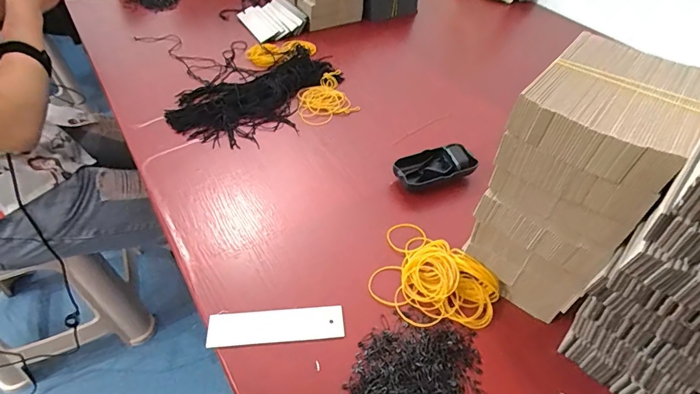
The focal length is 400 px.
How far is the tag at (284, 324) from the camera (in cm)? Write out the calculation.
Edges: (206, 331), (343, 322)
Physical span ≈ 13.1 cm
Span in the image = √((343 - 206)² + (331 - 322)²) = 137 px
Distance = focal length × physical span / span in the image = 400 × 13.1 / 137 = 38.2 cm
